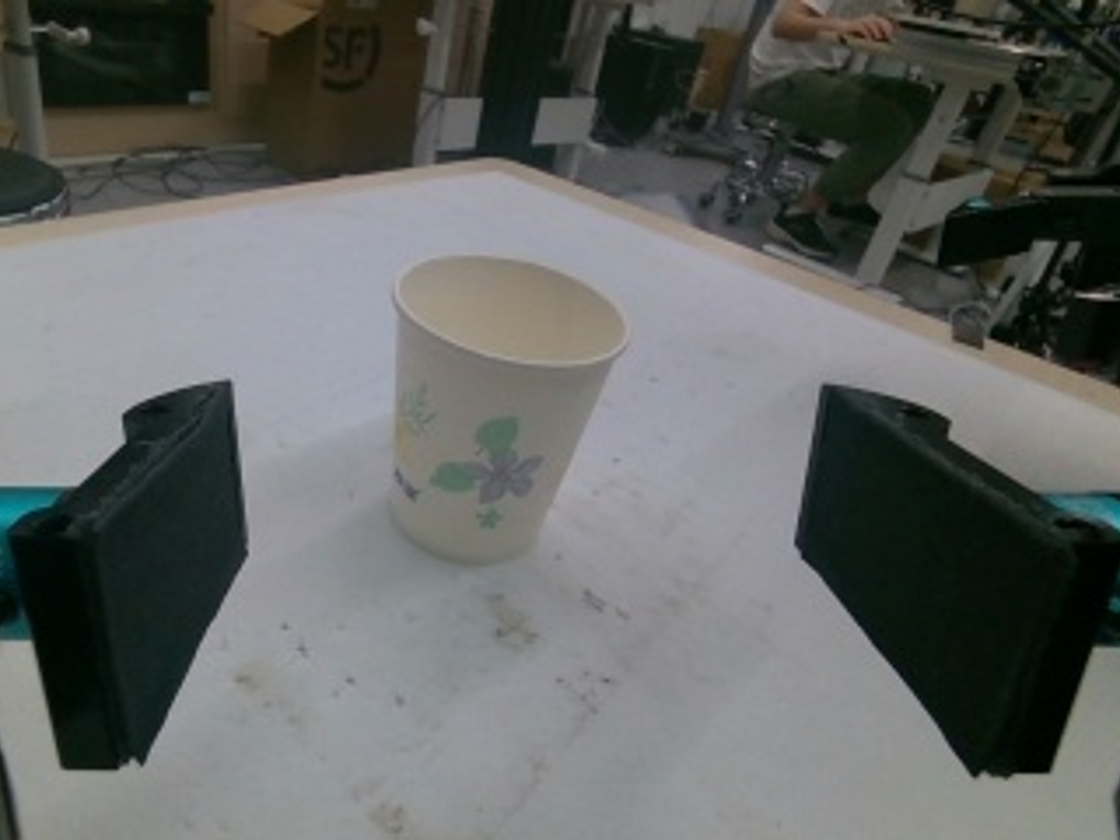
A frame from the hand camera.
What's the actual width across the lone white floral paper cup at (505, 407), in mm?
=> 57 millimeters
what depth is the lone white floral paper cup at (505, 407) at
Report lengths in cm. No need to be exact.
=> 21 centimeters
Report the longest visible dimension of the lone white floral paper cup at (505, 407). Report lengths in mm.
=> 97 millimeters
